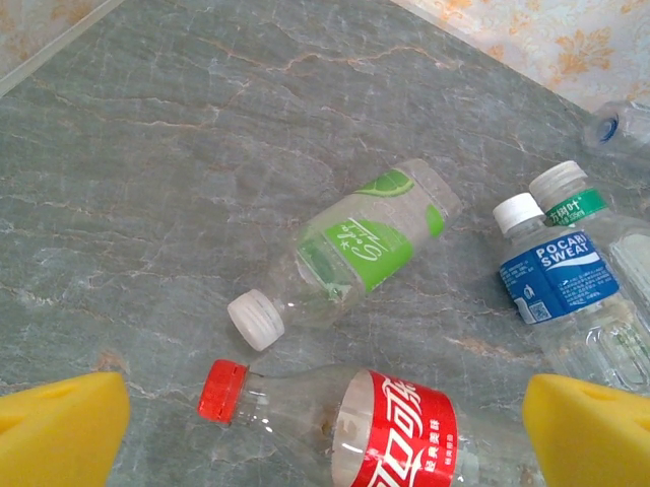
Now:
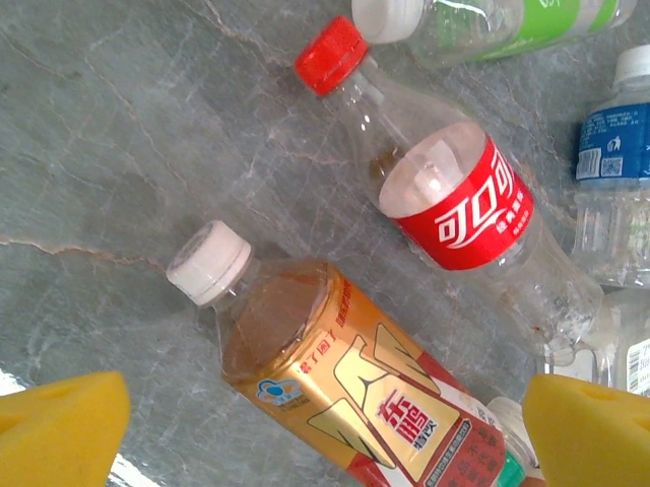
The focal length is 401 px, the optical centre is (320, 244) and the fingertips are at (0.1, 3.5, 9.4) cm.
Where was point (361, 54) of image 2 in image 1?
[241, 375]
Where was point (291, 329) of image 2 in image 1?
out of view
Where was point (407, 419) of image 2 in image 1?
out of view
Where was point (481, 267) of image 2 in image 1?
out of view
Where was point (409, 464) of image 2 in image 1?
out of view
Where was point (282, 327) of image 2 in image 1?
out of view
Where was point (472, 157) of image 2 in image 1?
[366, 421]
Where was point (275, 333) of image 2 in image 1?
out of view
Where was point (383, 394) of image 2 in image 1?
out of view
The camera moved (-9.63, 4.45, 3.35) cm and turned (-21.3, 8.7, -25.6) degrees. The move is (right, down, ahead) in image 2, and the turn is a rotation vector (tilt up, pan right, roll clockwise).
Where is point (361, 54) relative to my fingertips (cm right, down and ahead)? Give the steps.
In image 1: (241, 375)
Lens distortion: small
Without the rotation = (241, 375) rotated by (21.3, -8.7, 25.6) degrees = (163, 168)
Shift in x = 163 - 361 = -198 px
Pixels from centre = 163 - 320 = -157 px
Depth = (focal length * move right - pixels from centre * move ahead) / shift = (401 * (-9.63) - (-157) * 3.35) / (-198) = (-3861.63 - (-525.95)) / (-198) = -3335.68 / (-198) = 16.8 cm
Right of the camera = (x - centre x) * depth / focal length = (361 - 320) * 16.8 / 401 = 1.7 cm
Down from the camera = (y - centre y) * depth / focal length = (54 - 244) * 16.8 / 401 = -8.0 cm
Offset = (right, down, depth) - fingertips = (1.7, -8.0, 16.8) - (0.1, 3.5, 9.4) = (1.6, -11.5, 7.4) cm
Between the fingers? no
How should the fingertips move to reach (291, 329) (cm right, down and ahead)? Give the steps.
In image 1: out of view, so can't triangulate
Depth by eye ≈ 14.4 cm
Right of the camera = (x - centre x) * depth / focal length = (291 - 320) * 14.4 / 401 = -1.0 cm
Down from the camera = (y - centre y) * depth / focal length = (329 - 244) * 14.4 / 401 = 3.1 cm
Offset = (right, down, depth) - fingertips = (-1.0, 3.1, 14.4) - (0.1, 3.5, 9.4) = (-1.1, -0.4, 5.0) cm
Between the fingers? no
